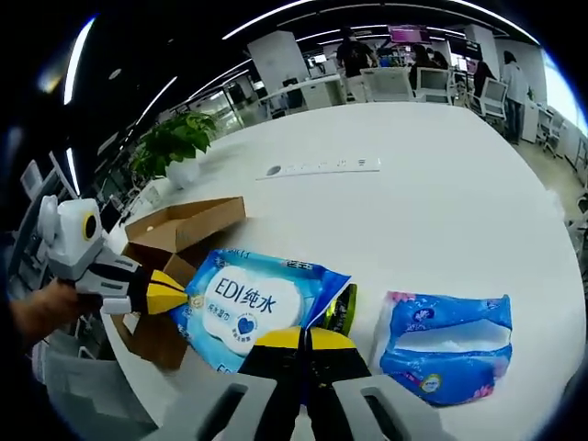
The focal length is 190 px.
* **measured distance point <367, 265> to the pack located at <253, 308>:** 5.6 inches
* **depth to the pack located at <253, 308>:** 5.8 inches
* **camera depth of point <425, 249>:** 8.2 inches
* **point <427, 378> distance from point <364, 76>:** 84.8 inches
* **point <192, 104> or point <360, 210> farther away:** point <192, 104>
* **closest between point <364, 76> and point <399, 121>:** point <399, 121>
